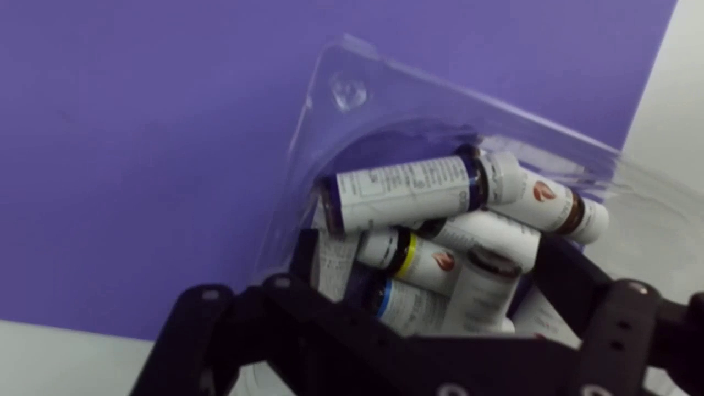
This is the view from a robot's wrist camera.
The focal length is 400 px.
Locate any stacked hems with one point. I don't see the stacked hems anywhere in the frame.
